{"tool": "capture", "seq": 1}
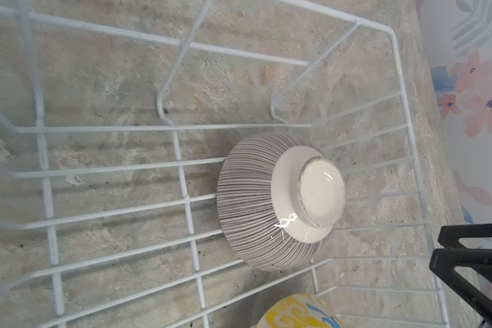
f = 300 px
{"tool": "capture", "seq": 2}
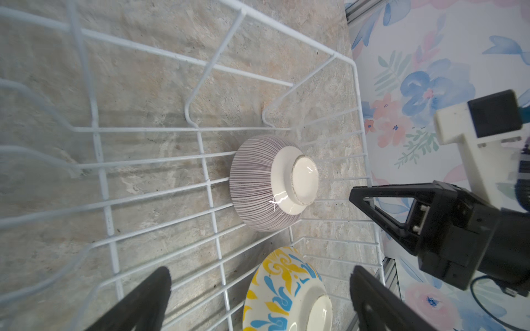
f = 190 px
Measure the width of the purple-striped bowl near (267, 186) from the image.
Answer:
Approx. 9.1 centimetres
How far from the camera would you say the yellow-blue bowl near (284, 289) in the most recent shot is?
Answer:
Approx. 18.7 centimetres
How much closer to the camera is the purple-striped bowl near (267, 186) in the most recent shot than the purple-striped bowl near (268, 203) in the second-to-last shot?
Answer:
3.2 centimetres
